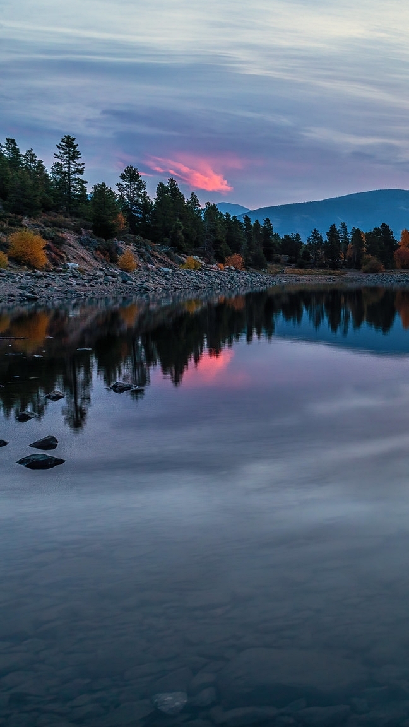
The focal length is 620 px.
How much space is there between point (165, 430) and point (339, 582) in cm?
785

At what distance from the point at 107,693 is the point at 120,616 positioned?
1.13m

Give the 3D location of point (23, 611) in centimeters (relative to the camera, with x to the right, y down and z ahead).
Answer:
(-197, 270, 673)

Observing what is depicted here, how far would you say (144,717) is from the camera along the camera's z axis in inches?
208

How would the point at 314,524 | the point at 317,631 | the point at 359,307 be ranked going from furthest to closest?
1. the point at 359,307
2. the point at 314,524
3. the point at 317,631

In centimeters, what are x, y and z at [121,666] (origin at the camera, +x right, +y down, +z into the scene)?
(-79, 287, 587)

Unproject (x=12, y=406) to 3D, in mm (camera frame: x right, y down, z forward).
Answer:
(-5131, 1137, 16531)

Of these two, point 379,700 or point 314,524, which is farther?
point 314,524

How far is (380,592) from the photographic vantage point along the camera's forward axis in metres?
7.04

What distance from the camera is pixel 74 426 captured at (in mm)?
14773

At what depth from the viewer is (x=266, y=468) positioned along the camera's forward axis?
11.6 metres

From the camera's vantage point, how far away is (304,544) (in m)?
8.25

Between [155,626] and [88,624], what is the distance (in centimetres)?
72

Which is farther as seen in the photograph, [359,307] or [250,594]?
[359,307]

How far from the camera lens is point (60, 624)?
650 cm

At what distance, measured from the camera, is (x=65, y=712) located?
5332 mm

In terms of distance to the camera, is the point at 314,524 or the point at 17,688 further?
the point at 314,524

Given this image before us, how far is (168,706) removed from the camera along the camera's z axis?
5379 millimetres

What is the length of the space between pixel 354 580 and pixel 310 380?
574 inches

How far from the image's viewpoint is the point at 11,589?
7.14 metres

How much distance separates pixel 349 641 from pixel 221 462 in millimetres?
5940

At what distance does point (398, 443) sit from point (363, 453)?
116 centimetres

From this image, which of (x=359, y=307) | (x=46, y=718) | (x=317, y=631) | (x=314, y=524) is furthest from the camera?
(x=359, y=307)
